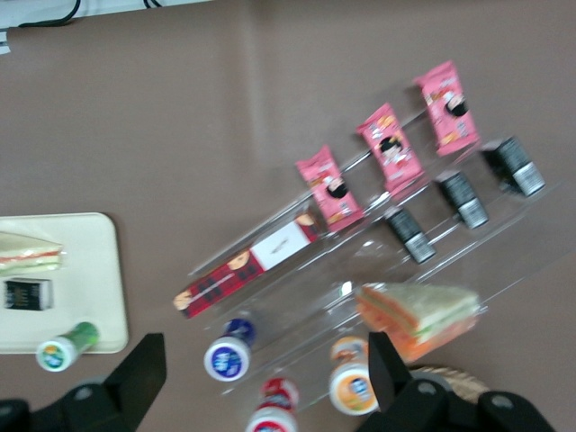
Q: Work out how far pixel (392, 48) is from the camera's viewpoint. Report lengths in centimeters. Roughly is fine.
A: The depth is 55 centimeters.
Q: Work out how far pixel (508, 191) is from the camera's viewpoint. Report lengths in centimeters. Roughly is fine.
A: The depth is 46 centimeters.
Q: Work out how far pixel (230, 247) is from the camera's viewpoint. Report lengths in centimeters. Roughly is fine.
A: The depth is 61 centimeters.
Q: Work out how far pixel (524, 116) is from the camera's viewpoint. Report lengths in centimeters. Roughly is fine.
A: The depth is 54 centimeters.
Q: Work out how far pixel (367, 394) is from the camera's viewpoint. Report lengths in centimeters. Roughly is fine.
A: The depth is 38 centimeters.
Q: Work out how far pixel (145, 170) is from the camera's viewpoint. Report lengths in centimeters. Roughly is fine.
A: The depth is 61 centimeters.
